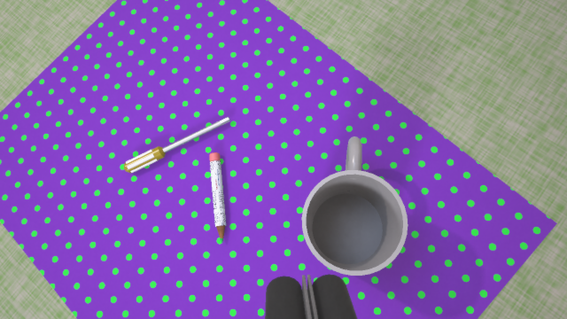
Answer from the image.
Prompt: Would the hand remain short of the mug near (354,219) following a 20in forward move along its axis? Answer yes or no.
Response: no

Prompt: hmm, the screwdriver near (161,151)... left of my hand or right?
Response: Should be left.

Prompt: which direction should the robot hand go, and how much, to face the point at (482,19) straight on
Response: It needs 8.1in right and 5.4in up.

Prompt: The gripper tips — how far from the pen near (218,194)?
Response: My estimate: 9.5in.

